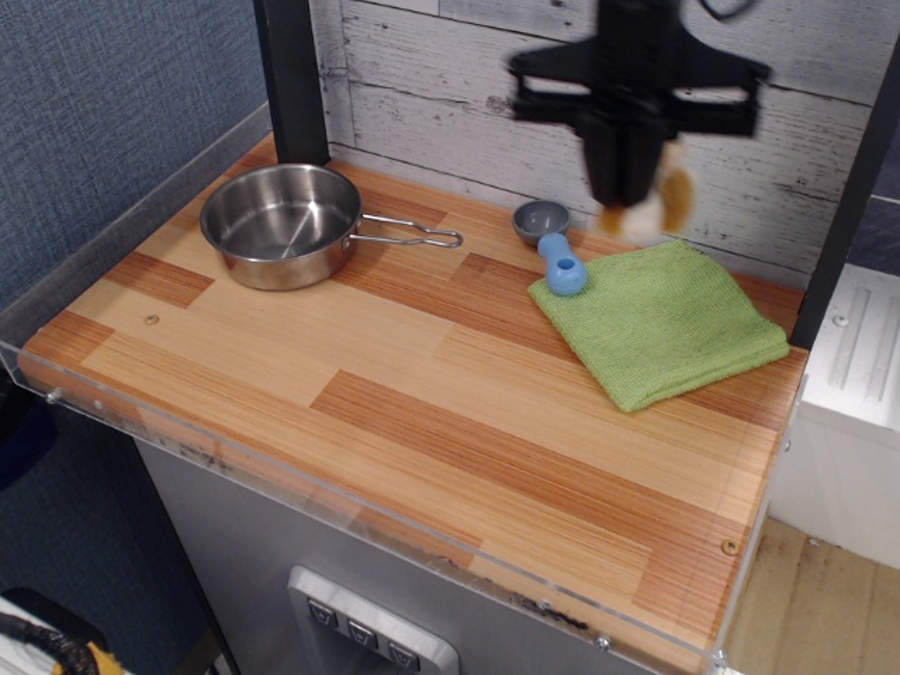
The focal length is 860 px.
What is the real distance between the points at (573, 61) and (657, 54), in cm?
3.9
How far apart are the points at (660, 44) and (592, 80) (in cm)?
3.1
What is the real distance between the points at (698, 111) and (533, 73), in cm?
6.9
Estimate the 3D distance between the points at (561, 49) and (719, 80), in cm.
6.6
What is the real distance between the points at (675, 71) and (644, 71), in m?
0.016
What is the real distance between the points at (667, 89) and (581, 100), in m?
0.040
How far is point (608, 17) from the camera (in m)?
0.316
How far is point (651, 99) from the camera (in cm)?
35.6
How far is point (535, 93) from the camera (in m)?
0.369
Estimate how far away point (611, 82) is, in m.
0.339
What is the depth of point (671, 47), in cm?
32.6
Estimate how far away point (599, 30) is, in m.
0.321
